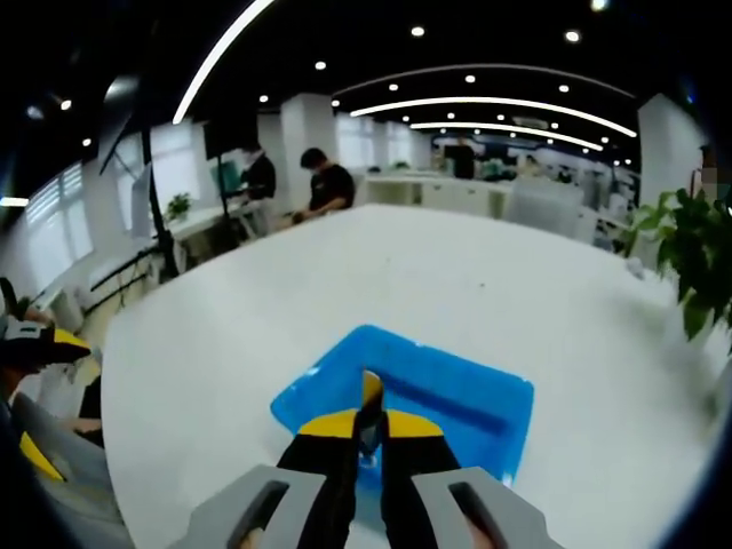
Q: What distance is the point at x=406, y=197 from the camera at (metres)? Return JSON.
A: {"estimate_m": 3.568}
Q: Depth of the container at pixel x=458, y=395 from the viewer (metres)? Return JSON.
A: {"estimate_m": 0.191}
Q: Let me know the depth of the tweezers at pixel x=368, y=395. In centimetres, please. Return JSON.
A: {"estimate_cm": 9.0}
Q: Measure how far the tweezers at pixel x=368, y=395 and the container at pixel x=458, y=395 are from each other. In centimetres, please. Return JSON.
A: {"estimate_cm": 13.9}
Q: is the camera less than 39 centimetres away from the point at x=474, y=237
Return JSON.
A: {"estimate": false}
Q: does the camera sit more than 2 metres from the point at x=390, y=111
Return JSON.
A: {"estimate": true}
